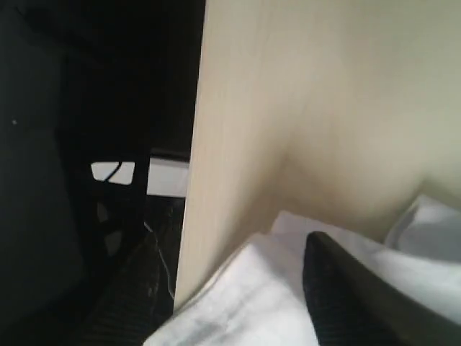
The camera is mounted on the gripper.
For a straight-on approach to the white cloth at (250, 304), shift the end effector 1 centimeter right and 6 centimeters down.
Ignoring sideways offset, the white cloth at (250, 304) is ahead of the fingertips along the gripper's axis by 4 centimeters.
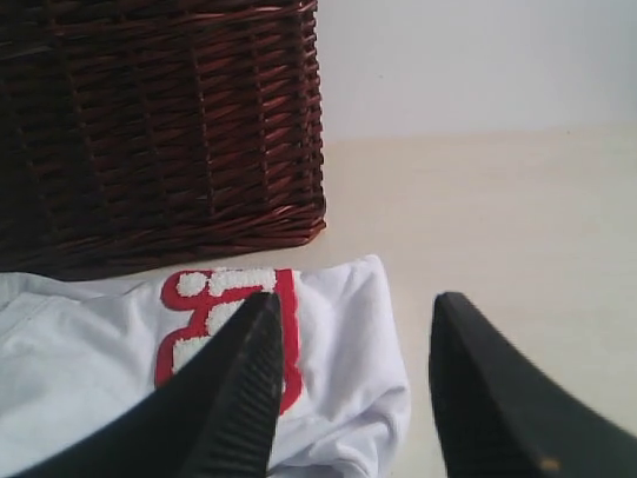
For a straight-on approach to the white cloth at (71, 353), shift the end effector 17 centimeters left and 16 centimeters down.
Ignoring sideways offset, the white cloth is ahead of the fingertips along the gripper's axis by 20 centimeters.
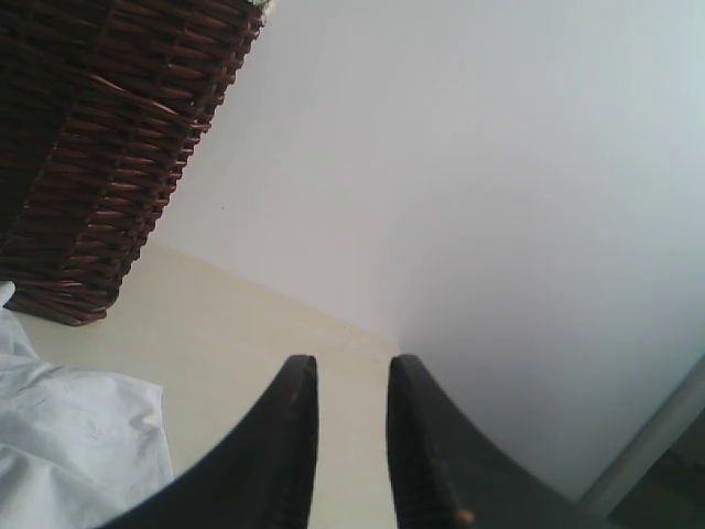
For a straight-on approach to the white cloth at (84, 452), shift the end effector 17 centimeters left and 18 centimeters down.
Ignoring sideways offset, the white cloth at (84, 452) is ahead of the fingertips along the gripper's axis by 19 centimeters.
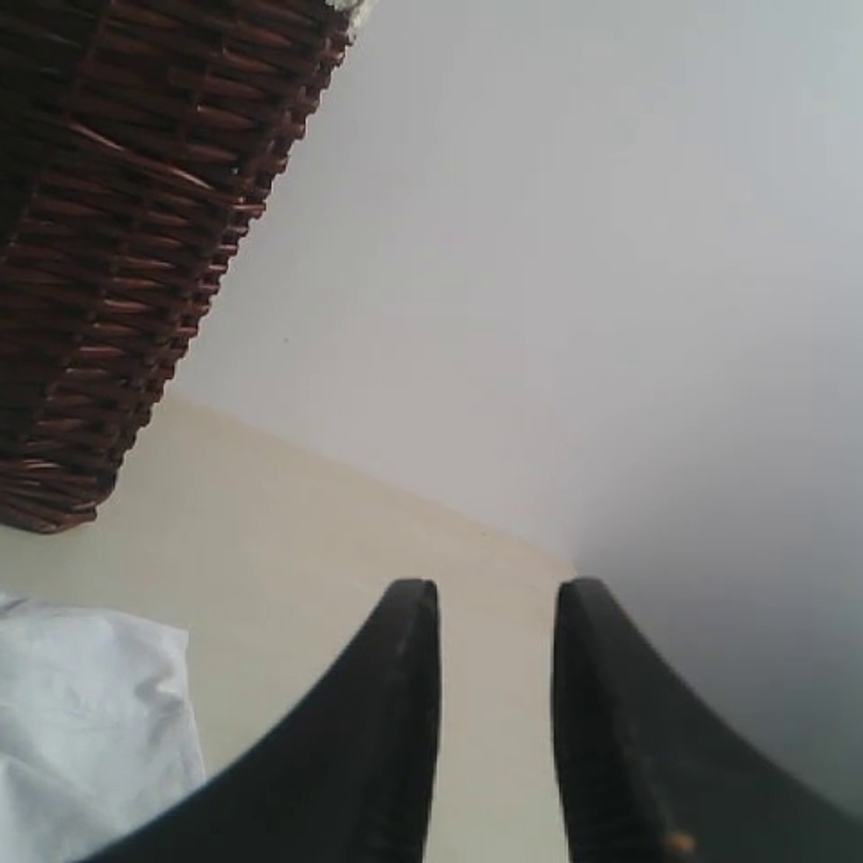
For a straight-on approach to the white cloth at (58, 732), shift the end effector 17 centimeters left and 18 centimeters down.
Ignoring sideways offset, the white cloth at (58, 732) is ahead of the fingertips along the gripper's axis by 19 centimeters.
